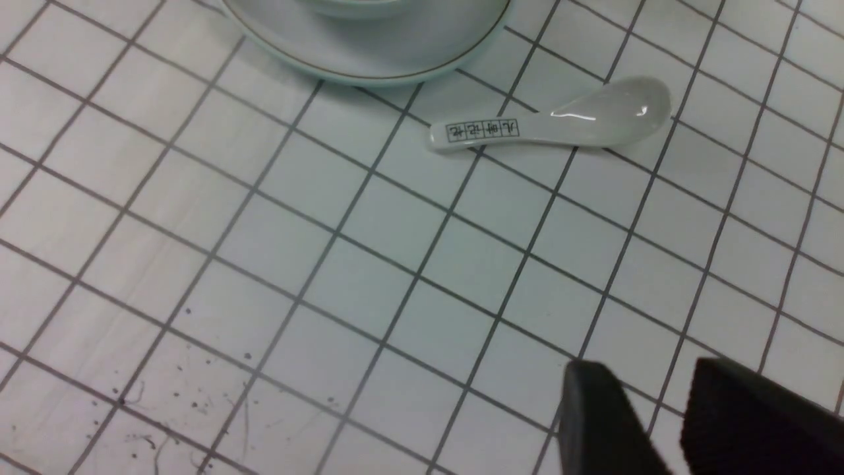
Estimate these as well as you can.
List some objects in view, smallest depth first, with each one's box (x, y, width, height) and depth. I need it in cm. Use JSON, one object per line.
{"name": "white ceramic spoon", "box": [430, 77, 241, 75], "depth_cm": 33.7}
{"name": "white plate", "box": [220, 0, 296, 86], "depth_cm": 33.8}

